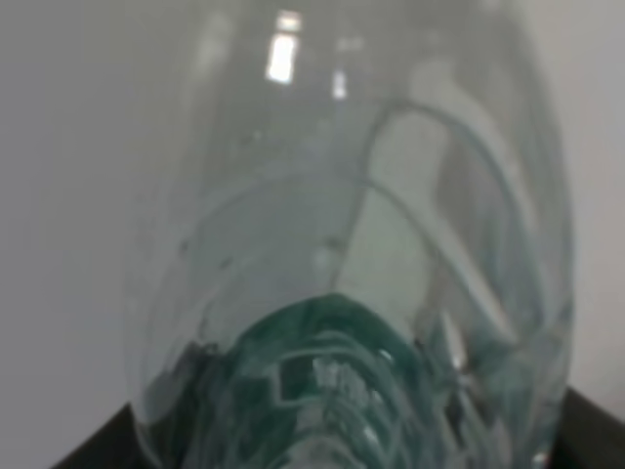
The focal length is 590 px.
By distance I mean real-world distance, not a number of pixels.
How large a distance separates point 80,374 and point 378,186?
142mm

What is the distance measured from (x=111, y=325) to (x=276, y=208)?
8.0 centimetres

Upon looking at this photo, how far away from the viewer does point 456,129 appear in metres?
0.238

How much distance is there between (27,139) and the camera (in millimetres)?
217

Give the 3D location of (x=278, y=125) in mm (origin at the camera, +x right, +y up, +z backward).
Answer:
(-13, 42, -240)

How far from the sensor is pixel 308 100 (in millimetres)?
239

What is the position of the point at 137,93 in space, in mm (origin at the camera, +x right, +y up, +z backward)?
(-64, 50, -220)

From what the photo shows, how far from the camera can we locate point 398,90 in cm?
23.9

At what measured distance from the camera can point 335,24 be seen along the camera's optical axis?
0.235 metres

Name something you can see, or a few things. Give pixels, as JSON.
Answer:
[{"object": "bottle", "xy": [352, 244]}]

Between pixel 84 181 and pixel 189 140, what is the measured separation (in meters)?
0.042

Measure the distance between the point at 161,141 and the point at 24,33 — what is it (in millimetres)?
58

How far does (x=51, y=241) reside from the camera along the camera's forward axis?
0.227m

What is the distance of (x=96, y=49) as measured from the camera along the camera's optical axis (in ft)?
0.698

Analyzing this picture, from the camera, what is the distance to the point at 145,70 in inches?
8.63
